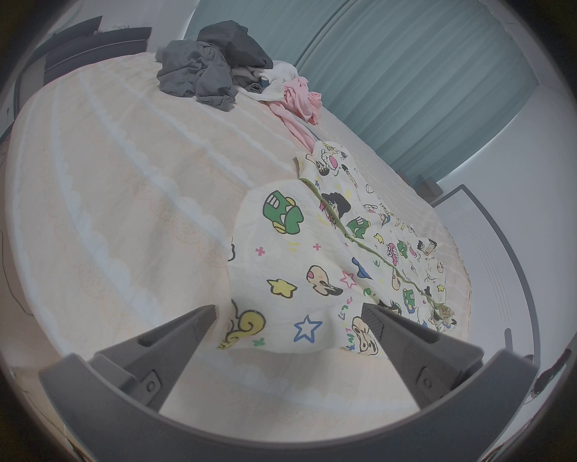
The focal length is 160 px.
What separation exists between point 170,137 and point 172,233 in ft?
0.44

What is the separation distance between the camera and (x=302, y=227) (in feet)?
0.55

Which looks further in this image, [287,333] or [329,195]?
[329,195]

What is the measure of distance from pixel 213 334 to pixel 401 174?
1862 mm

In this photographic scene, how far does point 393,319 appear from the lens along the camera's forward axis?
6.1 cm

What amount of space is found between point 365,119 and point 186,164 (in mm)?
1543

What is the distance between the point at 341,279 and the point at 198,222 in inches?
6.01

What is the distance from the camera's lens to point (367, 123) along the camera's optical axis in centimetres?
112.3

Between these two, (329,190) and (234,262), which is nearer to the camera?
(234,262)

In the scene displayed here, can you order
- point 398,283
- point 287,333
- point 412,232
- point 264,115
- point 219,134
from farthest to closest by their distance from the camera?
point 412,232 > point 264,115 > point 398,283 > point 219,134 > point 287,333

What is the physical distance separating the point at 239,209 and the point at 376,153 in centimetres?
161.6

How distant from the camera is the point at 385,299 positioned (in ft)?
0.55

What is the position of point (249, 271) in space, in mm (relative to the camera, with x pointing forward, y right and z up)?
(122, -31, -33)

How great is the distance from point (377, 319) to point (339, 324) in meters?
0.07

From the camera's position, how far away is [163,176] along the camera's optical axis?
120 millimetres

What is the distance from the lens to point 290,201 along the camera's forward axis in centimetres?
17.0

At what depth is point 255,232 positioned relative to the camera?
0.14 metres

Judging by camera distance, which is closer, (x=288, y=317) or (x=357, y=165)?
(x=288, y=317)

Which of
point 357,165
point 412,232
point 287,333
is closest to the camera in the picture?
point 287,333

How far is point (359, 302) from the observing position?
0.16 meters

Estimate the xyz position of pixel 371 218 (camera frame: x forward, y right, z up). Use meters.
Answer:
(0.241, 0.140, 0.021)

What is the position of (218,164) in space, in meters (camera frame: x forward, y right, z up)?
(0.165, -0.081, 0.078)

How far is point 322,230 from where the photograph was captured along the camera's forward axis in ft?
0.56
